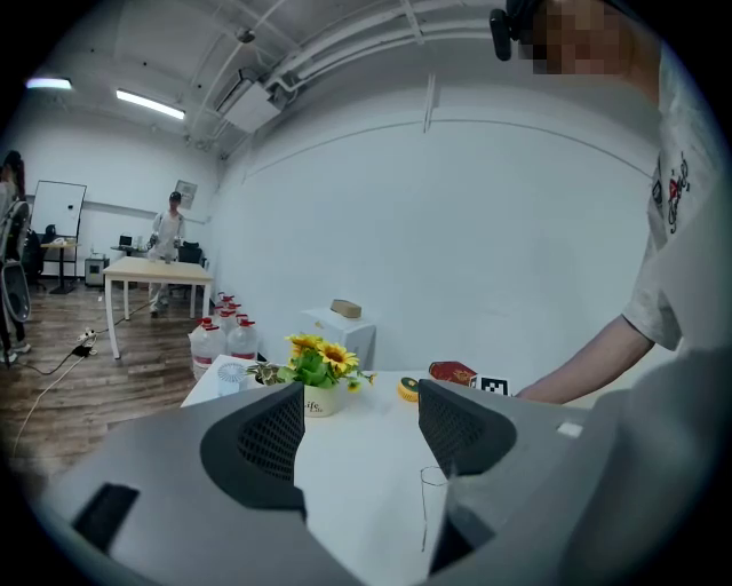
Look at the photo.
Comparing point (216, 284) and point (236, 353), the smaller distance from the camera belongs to point (236, 353).
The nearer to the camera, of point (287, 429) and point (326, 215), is point (287, 429).
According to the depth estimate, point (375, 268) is 97.7 cm from the camera.
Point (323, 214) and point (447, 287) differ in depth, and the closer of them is point (447, 287).
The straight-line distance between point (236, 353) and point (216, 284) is 193.6 cm.
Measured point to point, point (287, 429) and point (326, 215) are 130.7 cm apart.
